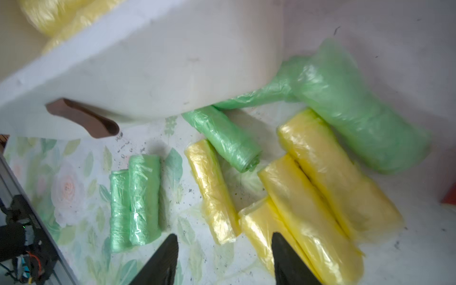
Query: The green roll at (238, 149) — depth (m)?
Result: About 0.159 m
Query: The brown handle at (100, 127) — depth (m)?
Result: About 0.114 m
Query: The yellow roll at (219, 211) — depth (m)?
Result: About 0.162 m
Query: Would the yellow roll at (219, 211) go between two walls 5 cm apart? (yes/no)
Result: Yes
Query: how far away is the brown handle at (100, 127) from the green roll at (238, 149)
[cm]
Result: About 11.3 cm
